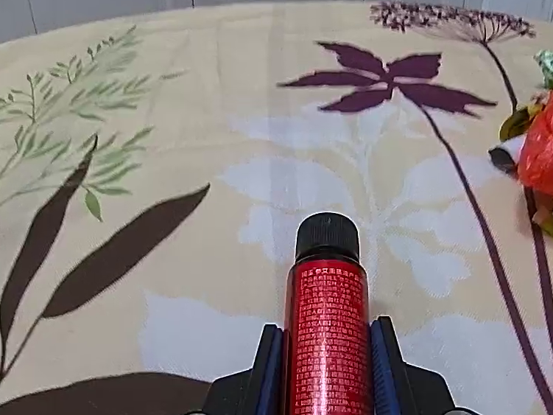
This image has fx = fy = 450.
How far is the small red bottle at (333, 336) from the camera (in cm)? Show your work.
Actual size ≈ 2.0 cm
Endpoints: (285, 336), (368, 336)
Size in pixels = 368 − 285 = 83 px
Distance = focal length × actual size / size in pixels = 450 × 2.0 / 83 = 10.8 cm
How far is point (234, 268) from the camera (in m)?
0.171
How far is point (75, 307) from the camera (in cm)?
15.3
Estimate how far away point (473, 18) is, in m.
0.392
